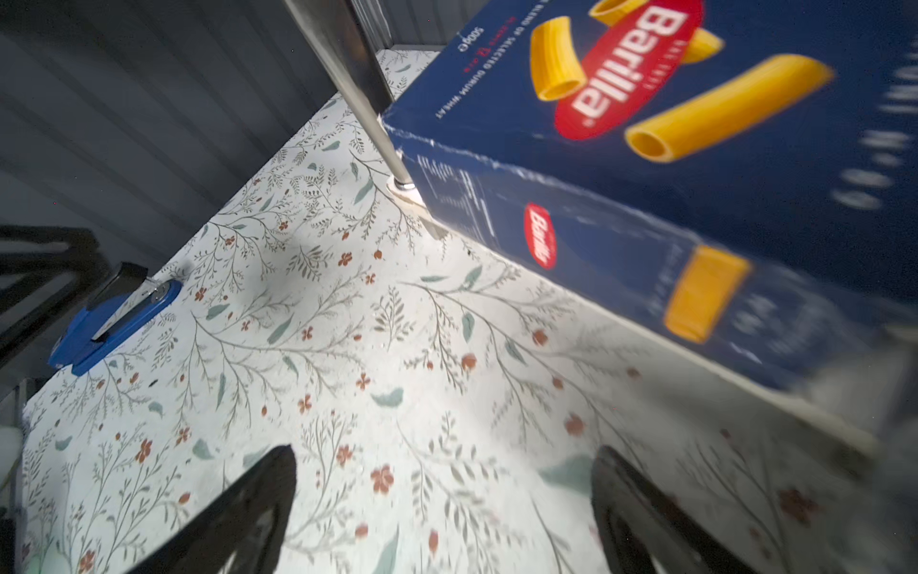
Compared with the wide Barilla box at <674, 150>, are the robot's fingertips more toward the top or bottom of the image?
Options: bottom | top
bottom

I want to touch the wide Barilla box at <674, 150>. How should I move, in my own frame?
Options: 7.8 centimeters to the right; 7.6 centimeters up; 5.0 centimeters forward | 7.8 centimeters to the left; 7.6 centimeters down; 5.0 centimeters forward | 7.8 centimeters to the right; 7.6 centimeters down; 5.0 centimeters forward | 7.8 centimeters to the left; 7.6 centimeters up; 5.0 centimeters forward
7.8 centimeters to the right; 7.6 centimeters up; 5.0 centimeters forward

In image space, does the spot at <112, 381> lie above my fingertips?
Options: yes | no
yes

